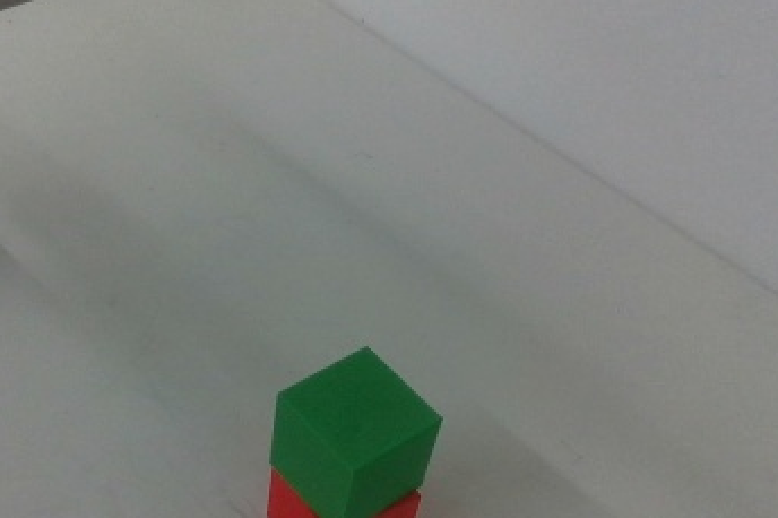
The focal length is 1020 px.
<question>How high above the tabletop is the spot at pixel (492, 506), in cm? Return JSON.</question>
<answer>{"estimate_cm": 0}</answer>
